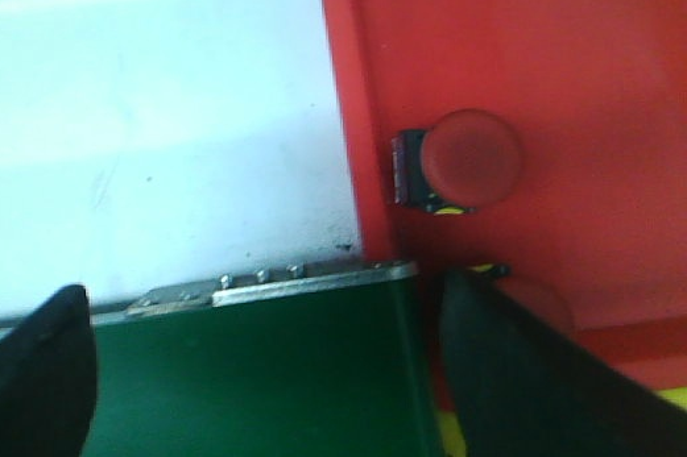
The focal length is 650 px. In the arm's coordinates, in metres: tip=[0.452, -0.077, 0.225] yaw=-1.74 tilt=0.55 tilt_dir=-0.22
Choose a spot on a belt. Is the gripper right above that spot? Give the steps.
Belt: pixel (265, 390)
Spot straight below the gripper: (266, 300)
Offset right in the image ≈ -0.001 m
Offset up in the image ≈ -0.032 m
Image right, in the arm's axes = (cos(yaw), sin(yaw)) = (cos(-1.74), sin(-1.74)) = (-0.168, -0.986)
Image up, in the arm's axes = (-sin(yaw), cos(yaw)) = (0.986, -0.168)
Move = offset right × image right + offset up × image up = -0.001 × (-0.168, -0.986) + (-0.032) × (0.986, -0.168) = (-0.031, 0.006) m
Target = tip + move = (0.452, -0.077) + (-0.031, 0.006) = (0.421, -0.071) m
Length of the move = √((-0.031)² + 0.006²) = 0.032 m
Lined up (within 0.02 m)? 0.032 ≥ 0.02, so no
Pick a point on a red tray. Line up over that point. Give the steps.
Red tray: pixel (504, 21)
Spot straight below the gripper: (266, 300)
Offset right in the image ≈ 0.123 m
Offset up in the image ≈ 0.132 m
Image right, in the arm's axes = (cos(yaw), sin(yaw)) = (cos(-1.74), sin(-1.74)) = (-0.168, -0.986)
Image up, in the arm's axes = (-sin(yaw), cos(yaw)) = (0.986, -0.168)
Move = offset right × image right + offset up × image up = 0.123 × (-0.168, -0.986) + 0.132 × (0.986, -0.168) = (0.109, -0.143) m
Target = tip + move = (0.452, -0.077) + (0.109, -0.143) = (0.561, -0.220) m
Length of the move = √(0.109² + (-0.143)²) = 0.180 m
Lined up before the move (within 0.02 m)? 0.180 ≥ 0.02, so no
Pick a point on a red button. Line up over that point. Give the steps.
Red button: pixel (466, 161)
Spot straight below the gripper: (266, 300)
Offset right in the image ≈ 0.076 m
Offset up in the image ≈ 0.049 m
Image right, in the arm's axes = (cos(yaw), sin(yaw)) = (cos(-1.74), sin(-1.74)) = (-0.168, -0.986)
Image up, in the arm's axes = (-sin(yaw), cos(yaw)) = (0.986, -0.168)
Move = offset right × image right + offset up × image up = 0.076 × (-0.168, -0.986) + 0.049 × (0.986, -0.168) = (0.036, -0.083) m
Target = tip + move = (0.452, -0.077) + (0.036, -0.083) = (0.488, -0.160) m
Length of the move = √(0.036² + (-0.083)²) = 0.090 m
Lined up before the move (within 0.02 m)? 0.090 ≥ 0.02, so no
